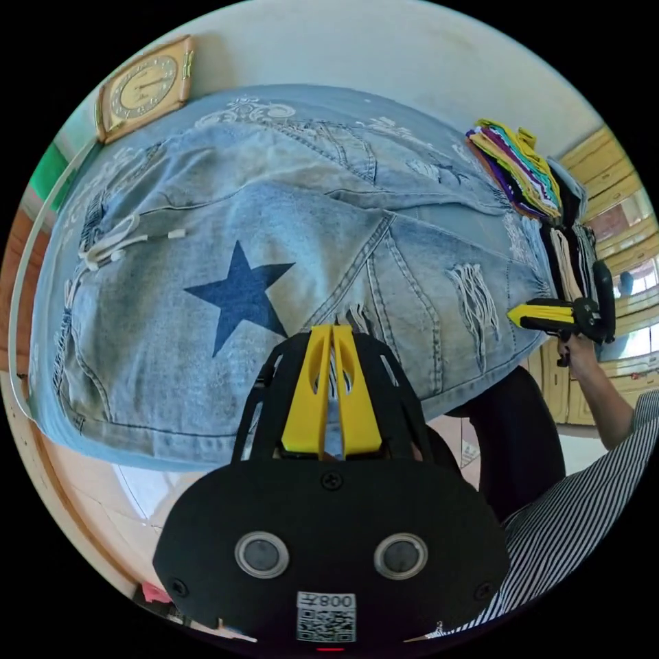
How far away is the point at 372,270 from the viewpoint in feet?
0.846

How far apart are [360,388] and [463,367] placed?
27.5cm

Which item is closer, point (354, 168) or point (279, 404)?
point (279, 404)

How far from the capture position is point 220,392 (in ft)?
0.631

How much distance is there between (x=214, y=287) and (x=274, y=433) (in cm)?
20.7

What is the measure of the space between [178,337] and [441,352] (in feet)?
1.178

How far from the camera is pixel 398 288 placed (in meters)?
0.265

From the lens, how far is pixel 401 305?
262 mm

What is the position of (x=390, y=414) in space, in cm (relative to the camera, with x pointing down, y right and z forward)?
(3.1, 2.4, 7.1)

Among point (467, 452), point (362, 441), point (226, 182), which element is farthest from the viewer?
point (467, 452)

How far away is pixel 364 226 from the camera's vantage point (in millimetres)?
258

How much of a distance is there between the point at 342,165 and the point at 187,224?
0.980 feet

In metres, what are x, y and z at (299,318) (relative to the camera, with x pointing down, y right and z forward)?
(-0.020, -0.037, 0.221)

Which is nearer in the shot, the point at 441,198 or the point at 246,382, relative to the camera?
the point at 246,382

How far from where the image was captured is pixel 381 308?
253 millimetres

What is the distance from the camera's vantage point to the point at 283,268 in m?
0.220

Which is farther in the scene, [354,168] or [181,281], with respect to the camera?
[354,168]

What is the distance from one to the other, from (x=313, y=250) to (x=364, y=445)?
0.224 metres

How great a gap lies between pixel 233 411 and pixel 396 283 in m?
0.271

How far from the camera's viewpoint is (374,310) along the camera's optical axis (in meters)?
0.250

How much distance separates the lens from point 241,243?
21.4cm

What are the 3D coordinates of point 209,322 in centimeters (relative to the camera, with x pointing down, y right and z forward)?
(-1.5, -14.3, 20.0)

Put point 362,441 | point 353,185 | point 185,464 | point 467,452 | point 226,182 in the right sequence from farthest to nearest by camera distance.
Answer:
1. point 467,452
2. point 353,185
3. point 226,182
4. point 185,464
5. point 362,441
